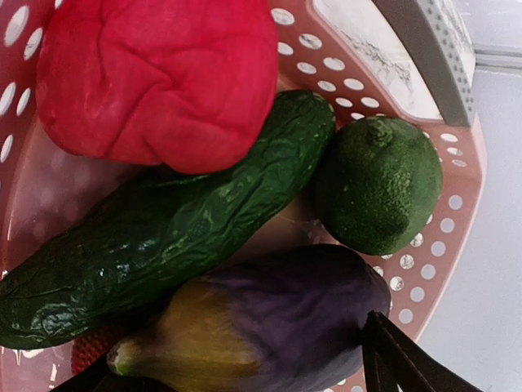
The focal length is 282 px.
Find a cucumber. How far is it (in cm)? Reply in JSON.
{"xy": [164, 237], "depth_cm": 7.3}
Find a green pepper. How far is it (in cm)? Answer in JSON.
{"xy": [379, 184], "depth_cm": 9.4}
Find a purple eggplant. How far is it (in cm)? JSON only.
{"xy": [277, 319], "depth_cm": 7.3}
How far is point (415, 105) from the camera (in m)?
0.212
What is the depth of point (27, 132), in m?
0.078
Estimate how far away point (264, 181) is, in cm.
8.4
